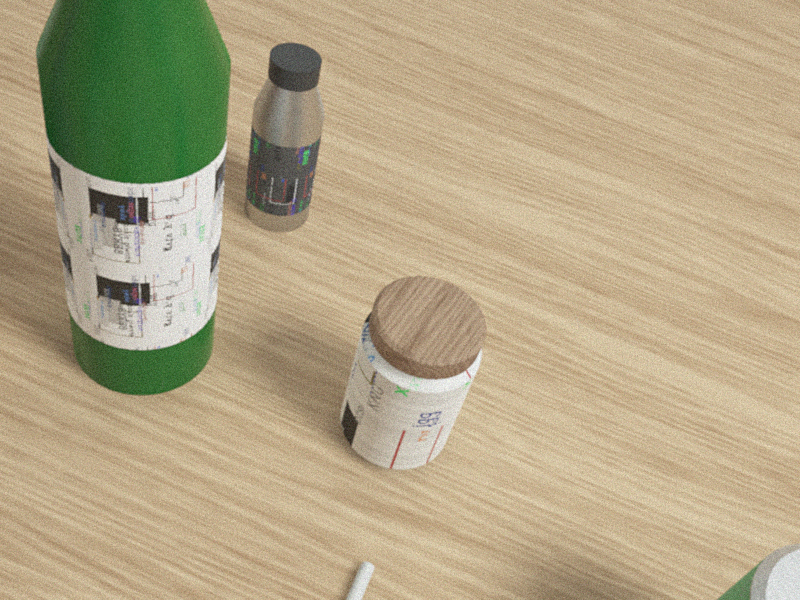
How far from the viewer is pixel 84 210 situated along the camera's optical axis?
14.33 inches

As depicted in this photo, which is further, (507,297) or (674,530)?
(507,297)

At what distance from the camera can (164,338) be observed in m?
0.428

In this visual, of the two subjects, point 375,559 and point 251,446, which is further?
point 251,446

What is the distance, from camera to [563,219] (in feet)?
2.066

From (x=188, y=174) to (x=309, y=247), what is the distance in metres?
0.203

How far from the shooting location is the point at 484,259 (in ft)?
1.915

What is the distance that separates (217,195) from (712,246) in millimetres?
409

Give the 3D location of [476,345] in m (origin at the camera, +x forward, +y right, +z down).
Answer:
(0.400, 0.036, 0.021)

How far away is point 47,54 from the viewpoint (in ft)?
1.066

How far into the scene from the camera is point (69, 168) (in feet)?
1.151

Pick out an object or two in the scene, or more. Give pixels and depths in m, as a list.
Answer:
- bottle [285, 140]: 0.505 m

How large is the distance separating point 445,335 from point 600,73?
47.1cm

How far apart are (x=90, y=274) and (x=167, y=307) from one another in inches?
1.53

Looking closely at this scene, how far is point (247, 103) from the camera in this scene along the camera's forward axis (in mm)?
647

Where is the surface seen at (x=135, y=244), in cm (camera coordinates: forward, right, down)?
(37.4, -11.6, -2.4)

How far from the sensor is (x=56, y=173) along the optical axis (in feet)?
1.189
